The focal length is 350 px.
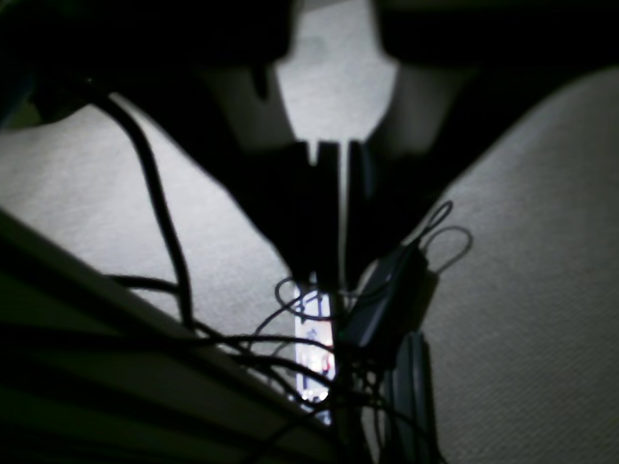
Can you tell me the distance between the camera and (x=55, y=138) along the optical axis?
1.380m

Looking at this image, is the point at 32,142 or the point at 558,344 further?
the point at 32,142

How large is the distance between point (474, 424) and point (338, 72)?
44.85 inches

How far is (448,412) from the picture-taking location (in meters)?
0.494

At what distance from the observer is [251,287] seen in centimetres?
71.9

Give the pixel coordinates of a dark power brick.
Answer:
(385, 302)

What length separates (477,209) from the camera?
68.3cm

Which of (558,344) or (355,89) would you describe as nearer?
(558,344)

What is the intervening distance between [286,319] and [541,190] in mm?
558

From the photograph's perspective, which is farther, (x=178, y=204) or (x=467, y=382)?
(x=178, y=204)

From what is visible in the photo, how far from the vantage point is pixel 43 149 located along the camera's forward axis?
4.431 ft

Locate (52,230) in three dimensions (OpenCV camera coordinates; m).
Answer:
(-0.682, -0.004, 1.025)

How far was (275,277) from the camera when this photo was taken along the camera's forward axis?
72.0 centimetres

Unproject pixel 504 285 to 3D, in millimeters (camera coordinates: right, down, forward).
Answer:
(327, 91, 576)

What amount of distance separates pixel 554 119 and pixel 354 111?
52.7 centimetres

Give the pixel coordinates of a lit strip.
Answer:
(313, 355)

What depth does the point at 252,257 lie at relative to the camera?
0.769 meters

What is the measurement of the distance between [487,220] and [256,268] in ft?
1.578

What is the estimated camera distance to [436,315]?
0.577m
